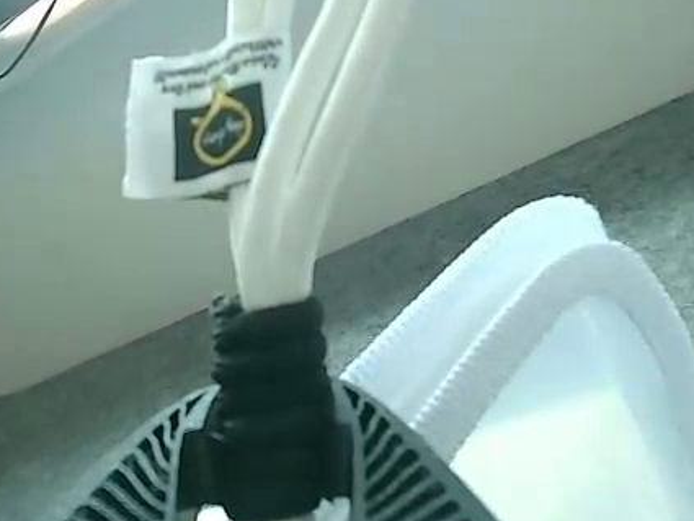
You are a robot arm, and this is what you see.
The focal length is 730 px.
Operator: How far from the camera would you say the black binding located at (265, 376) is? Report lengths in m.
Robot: 0.111 meters
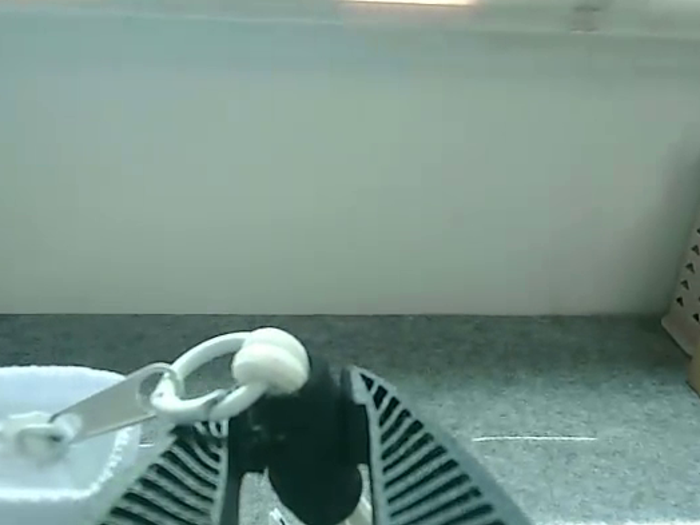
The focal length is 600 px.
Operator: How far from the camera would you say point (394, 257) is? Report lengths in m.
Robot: 0.707 meters
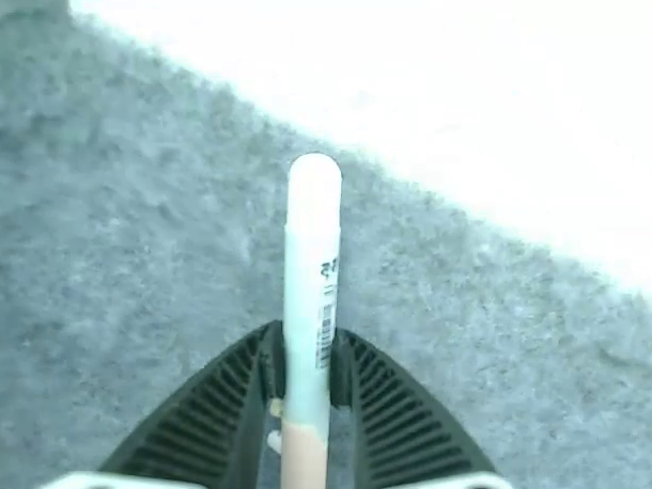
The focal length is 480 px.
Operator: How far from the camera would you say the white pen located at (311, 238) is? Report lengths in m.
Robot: 0.112 meters
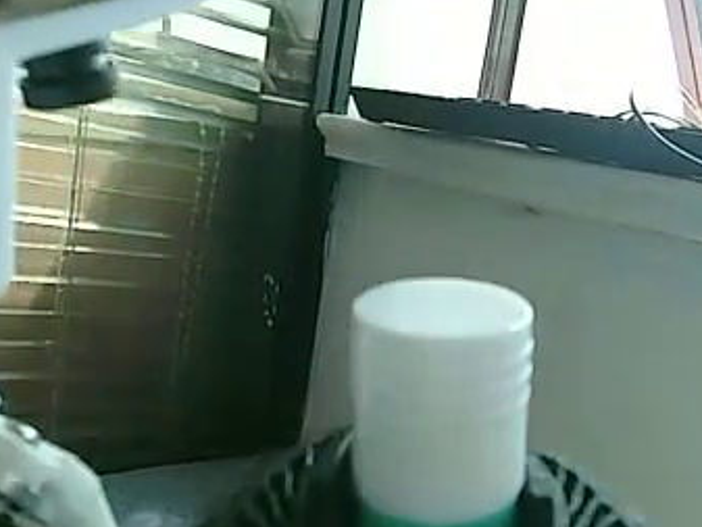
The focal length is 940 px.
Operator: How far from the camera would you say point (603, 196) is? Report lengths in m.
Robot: 0.479 meters
